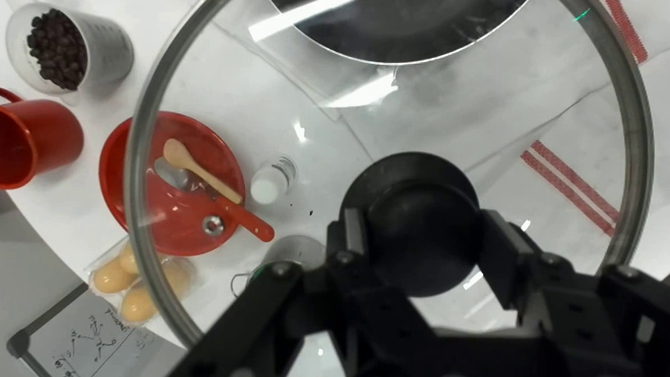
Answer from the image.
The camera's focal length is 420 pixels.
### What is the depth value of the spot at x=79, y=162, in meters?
Approximately 0.541 meters

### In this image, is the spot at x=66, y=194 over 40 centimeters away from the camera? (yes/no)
Yes

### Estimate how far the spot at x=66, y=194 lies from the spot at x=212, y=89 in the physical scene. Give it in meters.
Approximately 0.266 meters

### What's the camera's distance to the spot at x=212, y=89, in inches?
Approximately 18.4 inches

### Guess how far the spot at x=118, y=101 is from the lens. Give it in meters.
Approximately 0.497 meters

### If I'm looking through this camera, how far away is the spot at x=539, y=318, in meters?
Approximately 0.104 meters

